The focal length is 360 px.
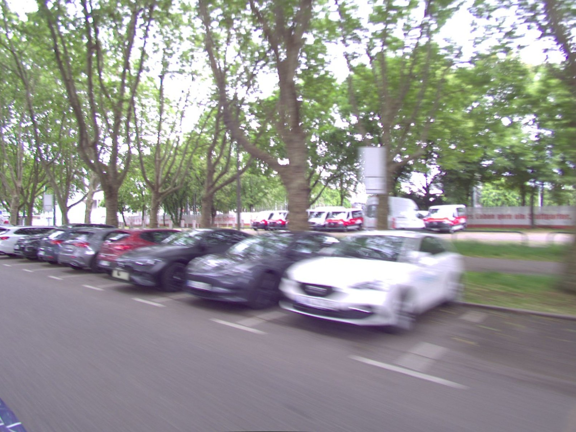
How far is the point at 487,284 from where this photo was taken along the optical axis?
361 inches

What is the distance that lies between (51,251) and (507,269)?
15.0 metres

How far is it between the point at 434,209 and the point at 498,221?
330 inches

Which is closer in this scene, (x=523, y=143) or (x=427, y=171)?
(x=427, y=171)

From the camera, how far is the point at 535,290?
26.6 feet

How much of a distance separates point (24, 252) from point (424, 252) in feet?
49.3

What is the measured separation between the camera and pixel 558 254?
13954 millimetres

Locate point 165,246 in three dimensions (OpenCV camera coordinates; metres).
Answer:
(-3.03, 0.71, 8.66)

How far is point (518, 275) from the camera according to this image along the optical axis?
989 cm

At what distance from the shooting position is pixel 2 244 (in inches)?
594

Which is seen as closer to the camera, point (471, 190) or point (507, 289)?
point (507, 289)

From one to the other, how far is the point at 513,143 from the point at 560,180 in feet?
14.7

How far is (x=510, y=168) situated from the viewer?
33.1 metres

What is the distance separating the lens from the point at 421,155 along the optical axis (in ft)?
60.3

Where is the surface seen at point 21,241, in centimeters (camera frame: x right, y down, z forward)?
(-1091, 102, 1416)

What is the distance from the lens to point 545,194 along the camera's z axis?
3405cm

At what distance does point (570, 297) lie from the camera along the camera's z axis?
7.48 metres

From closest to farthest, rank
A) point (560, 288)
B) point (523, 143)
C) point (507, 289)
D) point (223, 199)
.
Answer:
point (560, 288) < point (507, 289) < point (523, 143) < point (223, 199)

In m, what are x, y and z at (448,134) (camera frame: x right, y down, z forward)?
(9.87, -4.90, 22.81)

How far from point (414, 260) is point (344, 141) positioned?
36.8m

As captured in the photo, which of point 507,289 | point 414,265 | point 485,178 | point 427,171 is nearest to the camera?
point 414,265

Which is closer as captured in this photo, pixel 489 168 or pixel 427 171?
pixel 427 171

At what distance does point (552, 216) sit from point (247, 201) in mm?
39952
